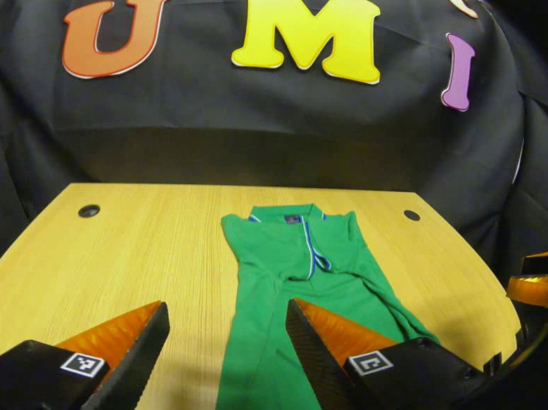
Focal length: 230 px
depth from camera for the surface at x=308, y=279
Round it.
That's 31 cm.

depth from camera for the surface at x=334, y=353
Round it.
That's 8 cm.

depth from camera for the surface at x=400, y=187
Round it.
That's 64 cm.

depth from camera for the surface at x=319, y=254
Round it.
That's 35 cm.

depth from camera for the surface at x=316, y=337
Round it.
That's 9 cm.

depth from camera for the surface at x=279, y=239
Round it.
That's 38 cm.

